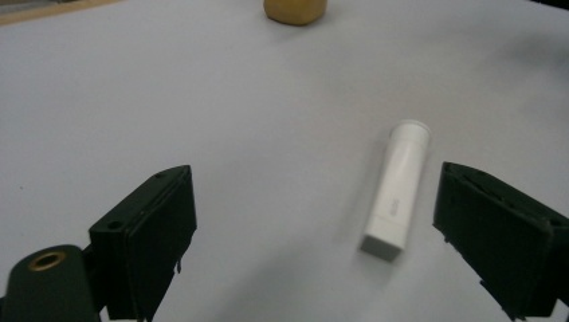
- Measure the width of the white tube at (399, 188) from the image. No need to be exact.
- It measures about 2 cm.
